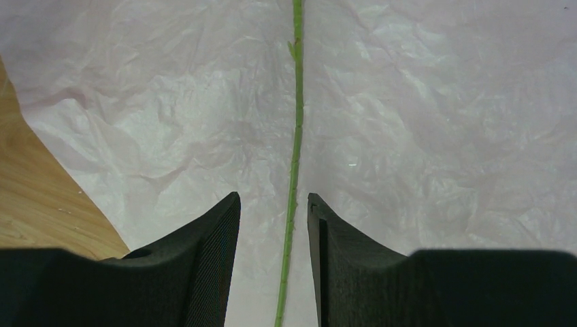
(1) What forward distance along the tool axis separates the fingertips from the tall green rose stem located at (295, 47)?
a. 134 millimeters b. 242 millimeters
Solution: a.
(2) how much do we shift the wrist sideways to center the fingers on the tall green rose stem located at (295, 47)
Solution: 13 millimeters right
